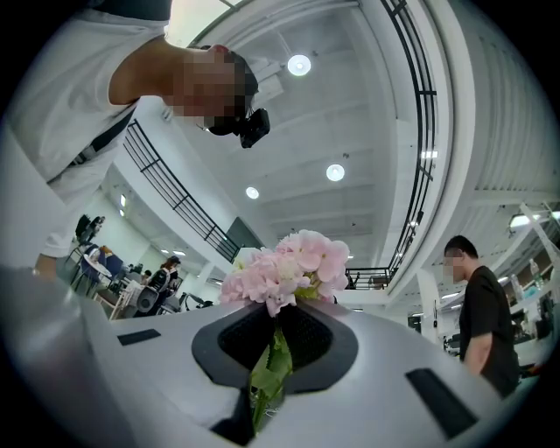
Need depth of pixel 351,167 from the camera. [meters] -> Its depth is about 4.106 meters.
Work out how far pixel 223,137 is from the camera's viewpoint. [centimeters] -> It's 422.9 centimeters away.
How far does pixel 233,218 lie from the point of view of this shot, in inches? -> Close to 224.9 inches.
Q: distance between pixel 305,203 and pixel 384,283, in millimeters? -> It comes to 4475 millimeters.
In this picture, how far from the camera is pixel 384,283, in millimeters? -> About 3741 millimeters from the camera.
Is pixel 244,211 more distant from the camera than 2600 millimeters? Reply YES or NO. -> YES
